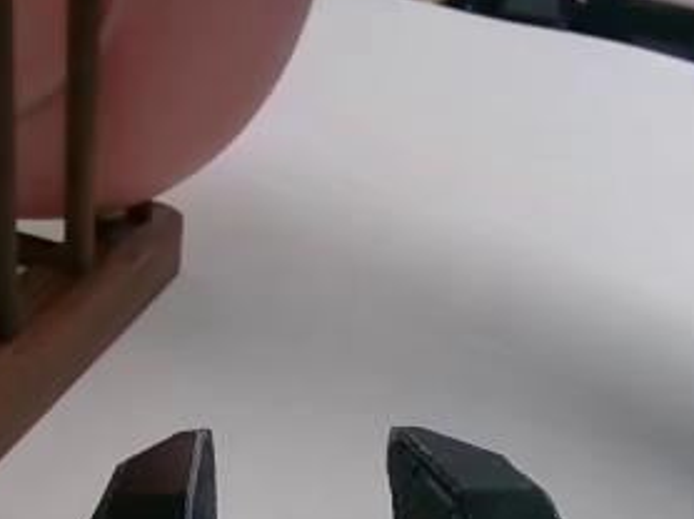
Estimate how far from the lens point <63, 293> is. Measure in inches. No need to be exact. 10
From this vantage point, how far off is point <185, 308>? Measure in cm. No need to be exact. 29
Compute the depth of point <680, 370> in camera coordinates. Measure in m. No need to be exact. 0.31
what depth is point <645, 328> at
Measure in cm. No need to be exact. 33
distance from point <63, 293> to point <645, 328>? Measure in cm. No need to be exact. 18
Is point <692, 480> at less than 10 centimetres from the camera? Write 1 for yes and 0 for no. 0
